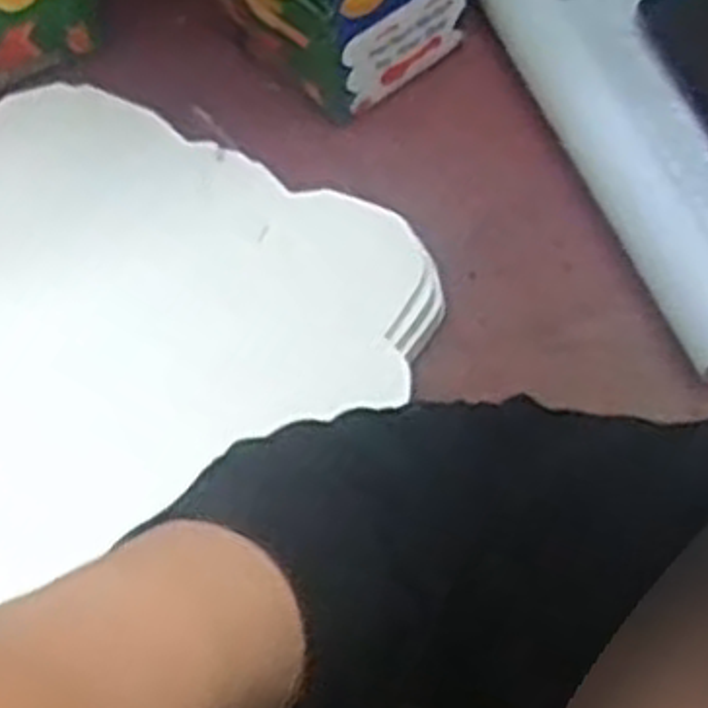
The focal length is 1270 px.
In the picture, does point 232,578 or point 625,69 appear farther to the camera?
point 625,69

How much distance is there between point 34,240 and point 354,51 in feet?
0.586

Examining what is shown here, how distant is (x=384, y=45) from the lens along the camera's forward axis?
636 mm

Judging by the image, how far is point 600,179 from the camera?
62.6 cm

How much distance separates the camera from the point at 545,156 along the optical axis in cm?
62.8

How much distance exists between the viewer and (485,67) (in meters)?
0.663

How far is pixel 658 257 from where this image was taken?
23.51 inches

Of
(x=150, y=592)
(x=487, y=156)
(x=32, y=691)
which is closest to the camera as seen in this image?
(x=32, y=691)

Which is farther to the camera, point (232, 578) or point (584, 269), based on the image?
point (584, 269)

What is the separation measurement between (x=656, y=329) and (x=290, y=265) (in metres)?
0.172

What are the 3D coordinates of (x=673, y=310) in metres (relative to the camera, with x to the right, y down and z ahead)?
(0.150, -0.020, 0.583)

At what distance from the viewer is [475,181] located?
627 mm

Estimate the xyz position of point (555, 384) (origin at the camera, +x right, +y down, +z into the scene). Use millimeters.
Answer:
(90, 13, 563)

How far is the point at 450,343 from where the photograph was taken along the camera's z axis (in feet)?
1.896

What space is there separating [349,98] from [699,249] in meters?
0.196

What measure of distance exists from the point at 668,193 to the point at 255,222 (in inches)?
7.85

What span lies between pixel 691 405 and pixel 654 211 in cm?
10.9

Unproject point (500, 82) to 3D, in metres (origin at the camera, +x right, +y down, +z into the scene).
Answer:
(0.077, -0.142, 0.655)

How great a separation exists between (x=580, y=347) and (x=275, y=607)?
0.981ft

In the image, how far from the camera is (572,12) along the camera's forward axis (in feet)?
2.216

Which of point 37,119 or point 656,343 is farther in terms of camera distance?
point 37,119

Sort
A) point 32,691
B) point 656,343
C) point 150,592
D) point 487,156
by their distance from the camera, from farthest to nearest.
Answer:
1. point 487,156
2. point 656,343
3. point 150,592
4. point 32,691

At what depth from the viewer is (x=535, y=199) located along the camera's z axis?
61.6 cm
